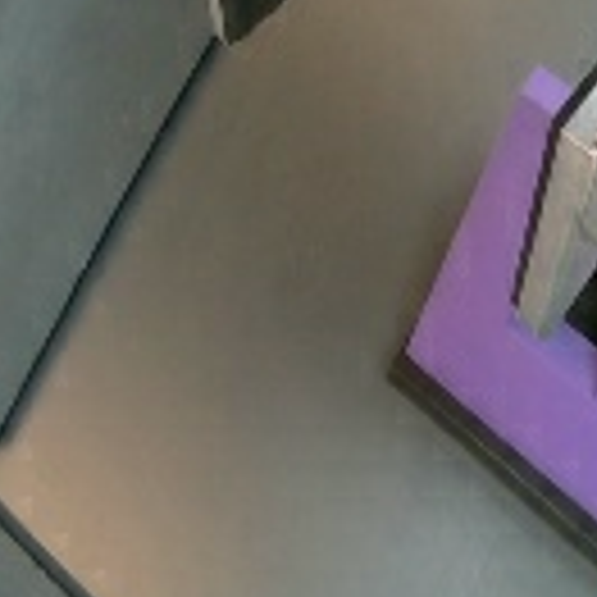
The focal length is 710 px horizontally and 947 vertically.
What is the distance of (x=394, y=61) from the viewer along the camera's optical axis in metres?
0.349

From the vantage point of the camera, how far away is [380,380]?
1.090 feet

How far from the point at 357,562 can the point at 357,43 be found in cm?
18.9

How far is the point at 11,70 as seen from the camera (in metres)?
0.324

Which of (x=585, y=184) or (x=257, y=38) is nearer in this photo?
(x=585, y=184)

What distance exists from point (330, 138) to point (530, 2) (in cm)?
11.1

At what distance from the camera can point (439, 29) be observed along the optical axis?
13.66 inches

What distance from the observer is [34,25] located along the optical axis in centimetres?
32.5

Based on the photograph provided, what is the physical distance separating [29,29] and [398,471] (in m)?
0.224

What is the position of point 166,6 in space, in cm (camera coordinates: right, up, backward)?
(-6.4, 10.6, -34.7)

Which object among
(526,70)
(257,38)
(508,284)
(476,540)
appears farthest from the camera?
(257,38)

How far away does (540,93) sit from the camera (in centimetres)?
24.6

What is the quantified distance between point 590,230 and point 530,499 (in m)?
0.199

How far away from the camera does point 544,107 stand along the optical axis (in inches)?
9.46

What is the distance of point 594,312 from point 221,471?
7.17 inches

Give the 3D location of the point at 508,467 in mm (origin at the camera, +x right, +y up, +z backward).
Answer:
(85, -51, -283)

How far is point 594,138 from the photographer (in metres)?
0.094

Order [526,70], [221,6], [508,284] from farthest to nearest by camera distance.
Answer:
[526,70] → [508,284] → [221,6]

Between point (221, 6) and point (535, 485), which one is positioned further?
point (535, 485)

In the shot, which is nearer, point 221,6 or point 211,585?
point 221,6

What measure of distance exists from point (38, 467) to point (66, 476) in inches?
0.58

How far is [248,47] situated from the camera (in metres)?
0.363

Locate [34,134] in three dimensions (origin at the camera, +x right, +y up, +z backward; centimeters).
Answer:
(-12.1, 5.7, -33.4)
